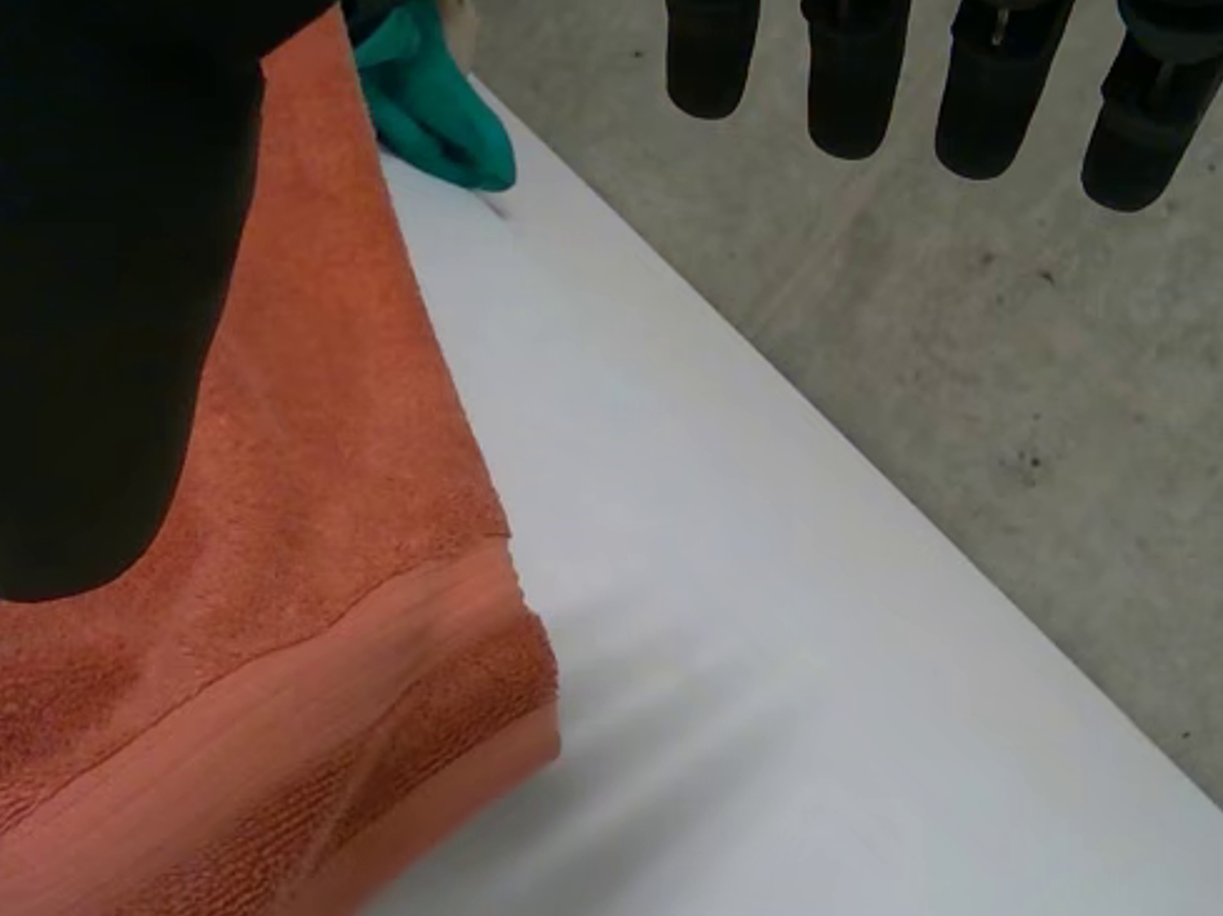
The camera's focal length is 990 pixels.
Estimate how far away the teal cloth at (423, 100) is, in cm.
54.8
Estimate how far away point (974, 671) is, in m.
0.54
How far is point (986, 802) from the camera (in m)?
0.45
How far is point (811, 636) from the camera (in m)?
0.46
